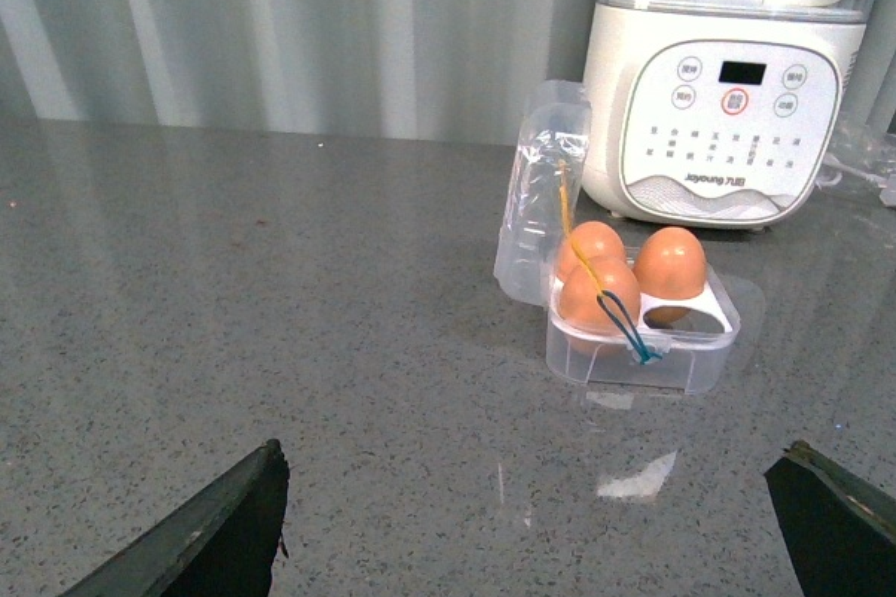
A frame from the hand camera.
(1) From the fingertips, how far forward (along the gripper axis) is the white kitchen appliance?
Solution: about 38.6 cm
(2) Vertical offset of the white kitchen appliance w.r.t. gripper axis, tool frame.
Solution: up by 2.5 cm
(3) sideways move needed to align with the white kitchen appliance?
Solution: right by 16.7 cm
